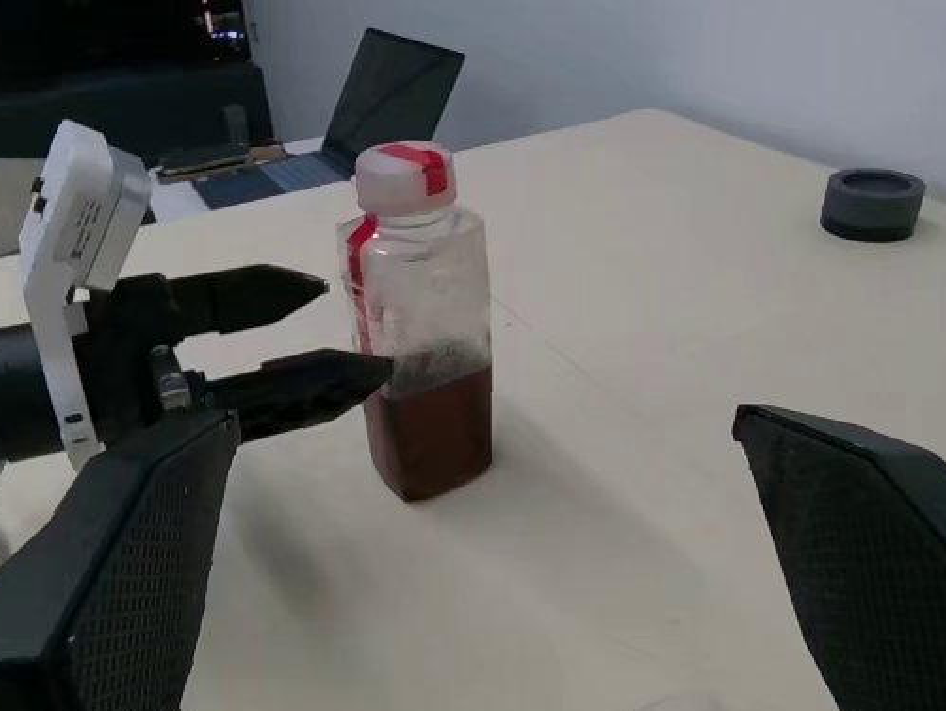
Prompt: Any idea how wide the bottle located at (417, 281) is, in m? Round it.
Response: Approximately 0.06 metres

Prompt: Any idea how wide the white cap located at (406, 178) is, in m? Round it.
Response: Approximately 0.04 metres

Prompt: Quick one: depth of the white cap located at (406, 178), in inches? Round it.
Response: Approximately 10 inches

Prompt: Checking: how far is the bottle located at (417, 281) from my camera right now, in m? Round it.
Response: Approximately 0.28 metres

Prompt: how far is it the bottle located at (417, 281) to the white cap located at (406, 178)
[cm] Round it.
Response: Approximately 4 centimetres

